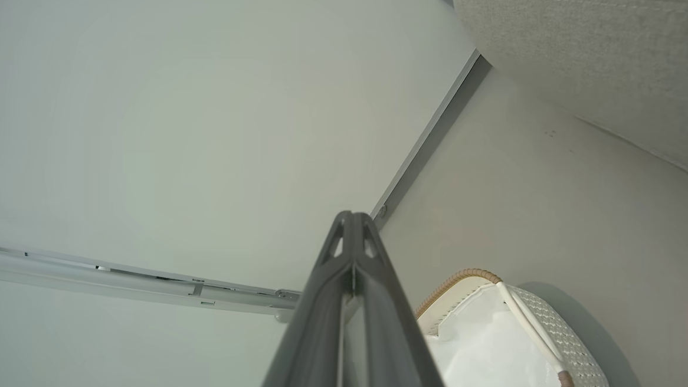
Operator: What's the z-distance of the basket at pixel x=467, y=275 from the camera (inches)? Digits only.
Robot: 16.7
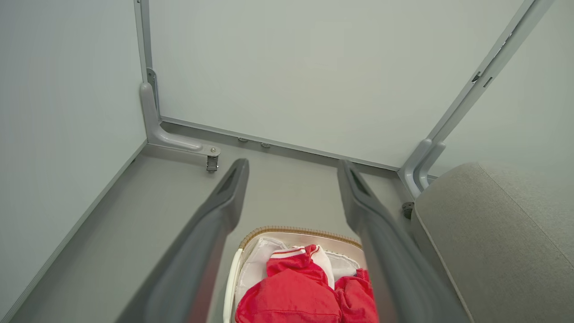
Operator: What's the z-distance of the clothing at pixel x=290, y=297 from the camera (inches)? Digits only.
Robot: 14.9
